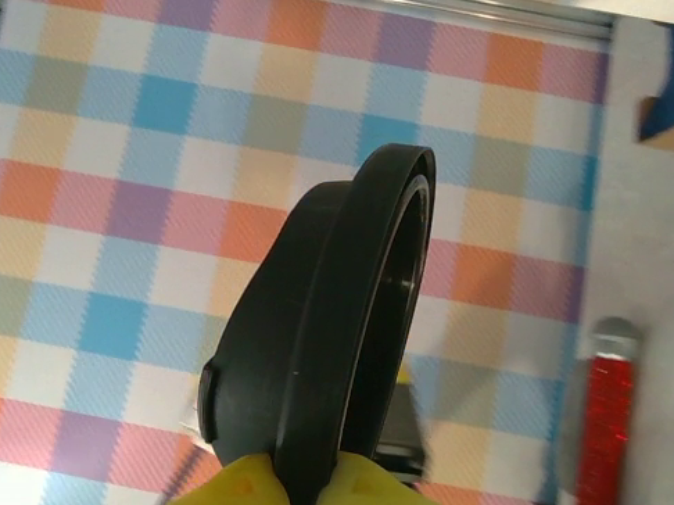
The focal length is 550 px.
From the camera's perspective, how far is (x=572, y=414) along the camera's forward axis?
0.66 metres

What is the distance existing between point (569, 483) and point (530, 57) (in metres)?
0.64

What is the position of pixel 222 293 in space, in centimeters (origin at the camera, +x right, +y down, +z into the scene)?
(-16.9, 6.0, 79.0)

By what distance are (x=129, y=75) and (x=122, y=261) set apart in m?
0.29

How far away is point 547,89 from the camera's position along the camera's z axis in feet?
2.95

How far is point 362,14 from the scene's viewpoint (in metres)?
0.89

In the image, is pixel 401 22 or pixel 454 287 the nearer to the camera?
pixel 454 287

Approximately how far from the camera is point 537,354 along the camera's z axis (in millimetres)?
815

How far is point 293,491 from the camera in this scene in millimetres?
78

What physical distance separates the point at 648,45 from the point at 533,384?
1.559 feet

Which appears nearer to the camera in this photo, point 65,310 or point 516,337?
point 65,310

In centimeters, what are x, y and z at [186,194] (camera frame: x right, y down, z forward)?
(-22.7, -8.6, 81.2)

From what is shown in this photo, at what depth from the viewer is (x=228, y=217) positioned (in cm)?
81.2

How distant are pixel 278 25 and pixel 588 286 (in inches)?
23.75

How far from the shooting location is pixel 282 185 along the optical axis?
82.8 cm

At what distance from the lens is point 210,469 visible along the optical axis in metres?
0.74

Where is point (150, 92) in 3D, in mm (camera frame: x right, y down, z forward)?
(-289, -248, 836)

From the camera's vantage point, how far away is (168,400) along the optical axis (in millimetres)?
754

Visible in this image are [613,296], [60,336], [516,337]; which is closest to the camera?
[613,296]

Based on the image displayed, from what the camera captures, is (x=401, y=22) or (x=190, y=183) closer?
(x=190, y=183)

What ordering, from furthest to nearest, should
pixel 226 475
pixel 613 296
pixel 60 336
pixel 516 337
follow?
1. pixel 516 337
2. pixel 60 336
3. pixel 613 296
4. pixel 226 475

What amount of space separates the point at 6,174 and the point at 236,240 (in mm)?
365

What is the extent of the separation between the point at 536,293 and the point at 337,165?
0.35 m
